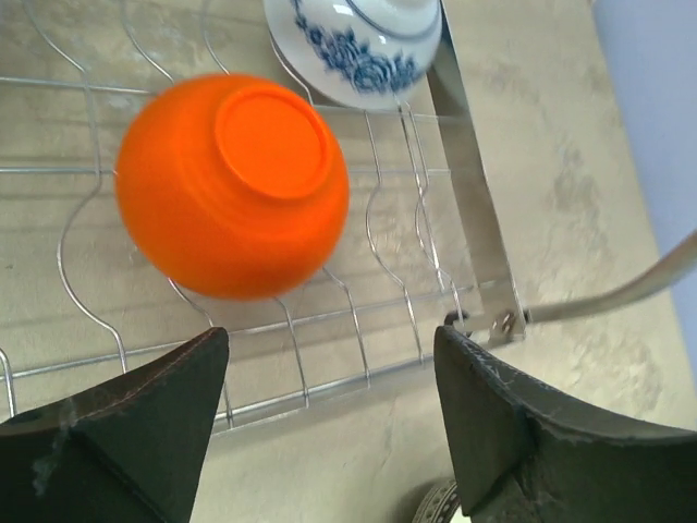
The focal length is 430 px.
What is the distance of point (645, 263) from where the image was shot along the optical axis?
1.628ft

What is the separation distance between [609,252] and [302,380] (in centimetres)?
38.2

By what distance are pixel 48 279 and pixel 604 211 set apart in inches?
20.34

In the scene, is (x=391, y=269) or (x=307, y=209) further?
(x=391, y=269)

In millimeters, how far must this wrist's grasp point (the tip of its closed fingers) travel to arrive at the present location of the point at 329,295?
136

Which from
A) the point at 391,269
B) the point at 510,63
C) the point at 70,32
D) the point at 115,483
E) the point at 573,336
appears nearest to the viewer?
the point at 115,483

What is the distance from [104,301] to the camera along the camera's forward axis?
21.9cm

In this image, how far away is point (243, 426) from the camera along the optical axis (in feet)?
0.79

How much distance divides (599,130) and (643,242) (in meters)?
0.14

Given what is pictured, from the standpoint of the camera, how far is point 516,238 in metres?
0.39

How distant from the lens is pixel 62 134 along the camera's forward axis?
0.735 feet

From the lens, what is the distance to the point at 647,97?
1.808ft

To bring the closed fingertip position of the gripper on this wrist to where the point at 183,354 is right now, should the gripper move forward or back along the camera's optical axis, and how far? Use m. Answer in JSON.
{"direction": "back", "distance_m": 0.036}

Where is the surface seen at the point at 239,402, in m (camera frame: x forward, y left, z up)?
(0.242, 0.066, -0.079)

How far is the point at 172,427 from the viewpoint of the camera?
0.10 metres

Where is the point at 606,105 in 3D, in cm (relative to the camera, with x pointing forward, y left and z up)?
(52.7, -31.7, 20.1)

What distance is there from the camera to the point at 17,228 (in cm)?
20.7

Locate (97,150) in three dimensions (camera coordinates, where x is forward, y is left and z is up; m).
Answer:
(0.229, 0.140, 0.062)

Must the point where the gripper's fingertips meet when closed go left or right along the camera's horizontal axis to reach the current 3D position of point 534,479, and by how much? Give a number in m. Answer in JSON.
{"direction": "right", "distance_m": 0.038}

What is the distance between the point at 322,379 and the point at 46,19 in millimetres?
260

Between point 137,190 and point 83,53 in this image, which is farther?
point 83,53

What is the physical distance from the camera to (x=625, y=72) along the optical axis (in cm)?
57.1

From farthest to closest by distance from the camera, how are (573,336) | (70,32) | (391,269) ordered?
(573,336) > (391,269) > (70,32)

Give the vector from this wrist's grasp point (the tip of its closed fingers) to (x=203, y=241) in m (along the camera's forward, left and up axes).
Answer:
(0.018, 0.051, 0.034)

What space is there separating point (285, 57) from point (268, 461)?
233mm

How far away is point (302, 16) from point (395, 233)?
6.19 inches

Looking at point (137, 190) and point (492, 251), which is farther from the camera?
point (492, 251)
